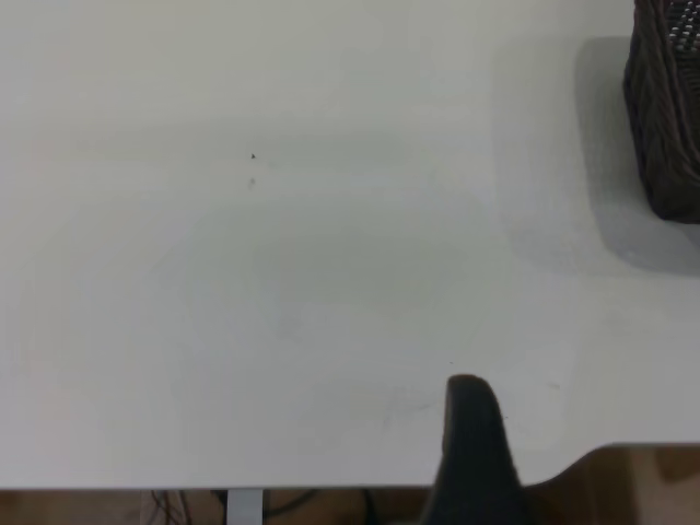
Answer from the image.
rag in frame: no
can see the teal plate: no
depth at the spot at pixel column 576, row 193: 49 cm
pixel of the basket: column 667, row 109
